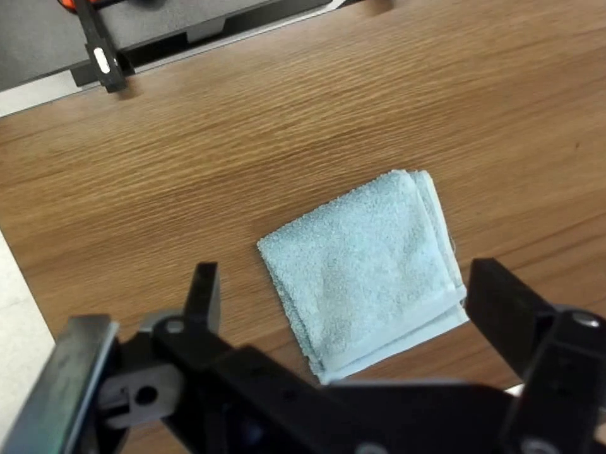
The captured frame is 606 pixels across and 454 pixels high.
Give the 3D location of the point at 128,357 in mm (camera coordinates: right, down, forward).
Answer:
(-42, 31, 108)

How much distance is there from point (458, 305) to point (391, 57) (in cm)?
26.2

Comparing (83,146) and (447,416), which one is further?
(83,146)

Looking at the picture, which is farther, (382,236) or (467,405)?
(382,236)

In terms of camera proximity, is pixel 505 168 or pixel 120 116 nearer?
pixel 120 116

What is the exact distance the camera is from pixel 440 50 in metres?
0.442

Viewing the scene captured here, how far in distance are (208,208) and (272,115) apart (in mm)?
105

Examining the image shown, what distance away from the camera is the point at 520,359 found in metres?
0.136

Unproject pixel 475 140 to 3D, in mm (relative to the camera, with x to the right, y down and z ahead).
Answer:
(168, -85, 469)

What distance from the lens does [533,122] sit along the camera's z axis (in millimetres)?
475

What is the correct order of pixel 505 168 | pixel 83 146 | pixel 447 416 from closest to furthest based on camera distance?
pixel 447 416, pixel 83 146, pixel 505 168

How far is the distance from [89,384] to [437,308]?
0.451 metres

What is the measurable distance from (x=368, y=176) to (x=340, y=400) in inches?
15.04

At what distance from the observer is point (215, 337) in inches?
4.24

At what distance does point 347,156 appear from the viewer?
0.448m

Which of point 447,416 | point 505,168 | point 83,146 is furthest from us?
point 505,168

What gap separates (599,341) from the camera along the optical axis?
0.113m

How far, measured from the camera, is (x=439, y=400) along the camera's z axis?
0.093 metres

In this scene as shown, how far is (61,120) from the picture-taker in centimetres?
39.2

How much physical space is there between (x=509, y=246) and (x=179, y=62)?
0.378 m

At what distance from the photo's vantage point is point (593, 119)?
1.595 ft

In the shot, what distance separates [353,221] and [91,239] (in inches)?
9.77

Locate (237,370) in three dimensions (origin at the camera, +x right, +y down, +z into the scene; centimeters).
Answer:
(-1.3, 2.8, 9.0)
